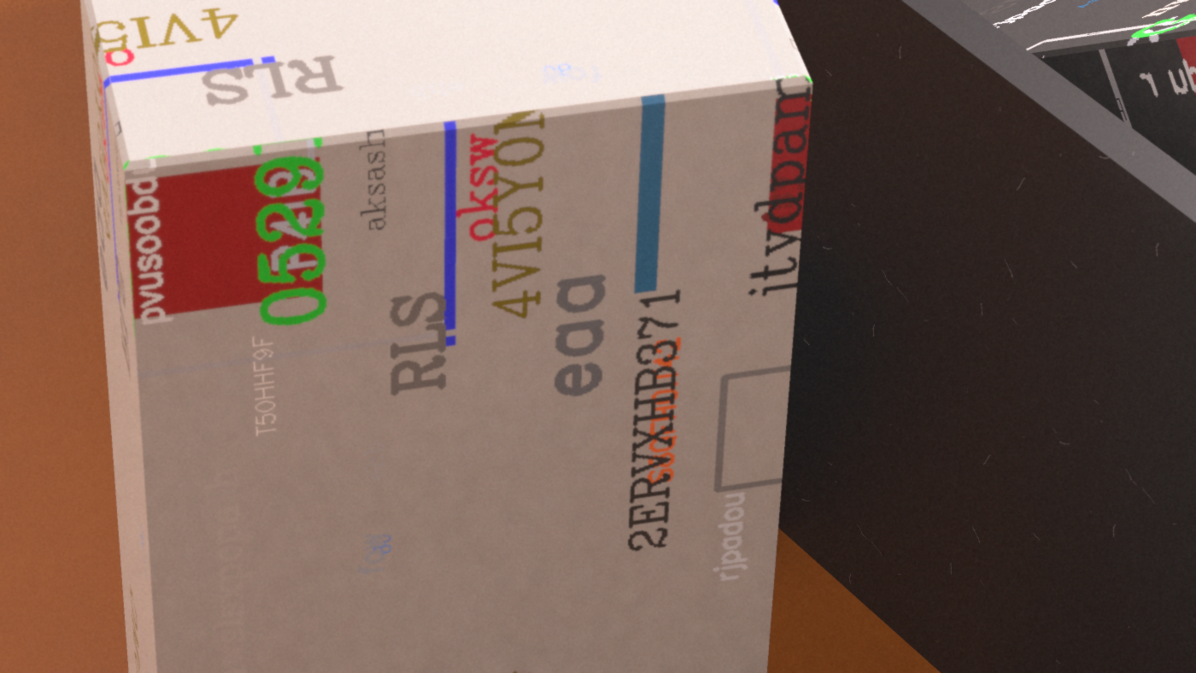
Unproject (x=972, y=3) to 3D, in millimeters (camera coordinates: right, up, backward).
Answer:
(64, 57, -705)

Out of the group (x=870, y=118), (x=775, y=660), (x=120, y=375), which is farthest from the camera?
(x=775, y=660)

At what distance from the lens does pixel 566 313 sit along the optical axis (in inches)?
20.53

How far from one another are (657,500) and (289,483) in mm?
51

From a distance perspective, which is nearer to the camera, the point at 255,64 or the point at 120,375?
the point at 255,64

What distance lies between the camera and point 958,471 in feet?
2.065

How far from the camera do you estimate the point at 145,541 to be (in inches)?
21.09

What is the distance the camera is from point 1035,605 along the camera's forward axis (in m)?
0.627

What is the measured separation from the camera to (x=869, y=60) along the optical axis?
1.983 feet

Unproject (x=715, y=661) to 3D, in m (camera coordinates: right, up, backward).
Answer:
(0.016, -0.045, -0.572)

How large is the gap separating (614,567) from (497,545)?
18 mm

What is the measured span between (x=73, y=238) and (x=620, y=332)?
0.747 feet

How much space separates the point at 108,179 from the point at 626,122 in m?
0.066

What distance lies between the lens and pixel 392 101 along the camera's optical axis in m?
0.500

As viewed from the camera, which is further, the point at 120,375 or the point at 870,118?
the point at 870,118

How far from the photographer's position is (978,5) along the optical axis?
70.0 centimetres

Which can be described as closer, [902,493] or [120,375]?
[120,375]

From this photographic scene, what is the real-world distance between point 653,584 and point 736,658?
0.021 metres

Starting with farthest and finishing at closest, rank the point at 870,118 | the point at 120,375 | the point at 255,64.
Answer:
1. the point at 870,118
2. the point at 120,375
3. the point at 255,64

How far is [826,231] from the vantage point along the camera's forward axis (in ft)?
2.076

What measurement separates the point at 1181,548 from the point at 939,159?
0.066m

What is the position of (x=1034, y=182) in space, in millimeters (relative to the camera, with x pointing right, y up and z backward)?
(62, 22, -583)

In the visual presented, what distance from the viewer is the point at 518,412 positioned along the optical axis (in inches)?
20.91
